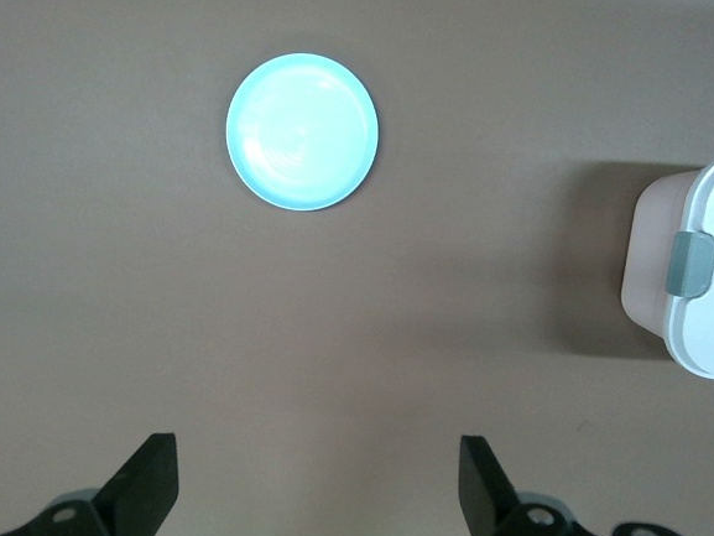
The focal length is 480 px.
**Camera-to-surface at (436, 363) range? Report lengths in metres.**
0.651

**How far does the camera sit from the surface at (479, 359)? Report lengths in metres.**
0.651

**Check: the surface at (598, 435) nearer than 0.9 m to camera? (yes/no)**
yes

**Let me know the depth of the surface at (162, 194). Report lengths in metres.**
0.610

